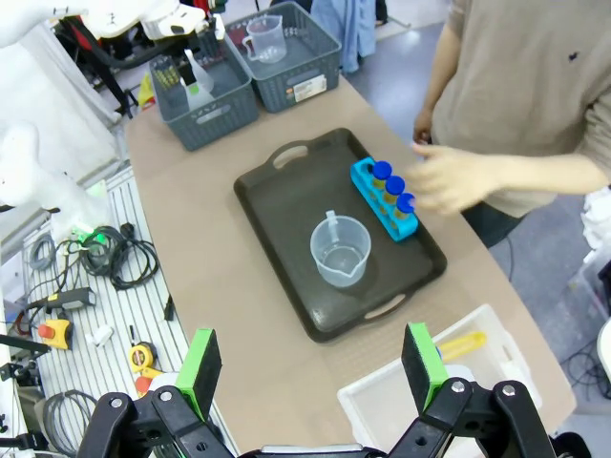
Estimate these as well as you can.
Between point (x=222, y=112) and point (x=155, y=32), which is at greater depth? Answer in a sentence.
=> Seen from the camera, of point (x=222, y=112) and point (x=155, y=32) the further one is point (x=222, y=112).
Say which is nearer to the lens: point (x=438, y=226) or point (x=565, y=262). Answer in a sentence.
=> Comparing how far point (x=438, y=226) and point (x=565, y=262) are from the camera, the nearer is point (x=438, y=226).
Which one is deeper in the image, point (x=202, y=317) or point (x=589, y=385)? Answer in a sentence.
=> Of point (x=589, y=385) and point (x=202, y=317), the one with the larger depth is point (x=589, y=385).
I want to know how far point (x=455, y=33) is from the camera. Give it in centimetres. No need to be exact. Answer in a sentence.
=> The distance from the camera to point (x=455, y=33) is 61 cm.
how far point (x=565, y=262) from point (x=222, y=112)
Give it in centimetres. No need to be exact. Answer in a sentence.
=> The 3D distance between point (x=565, y=262) and point (x=222, y=112) comes to 172 cm.
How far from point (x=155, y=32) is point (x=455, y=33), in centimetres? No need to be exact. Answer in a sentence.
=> Between point (x=455, y=33) and point (x=155, y=32), the distance is 63 cm.
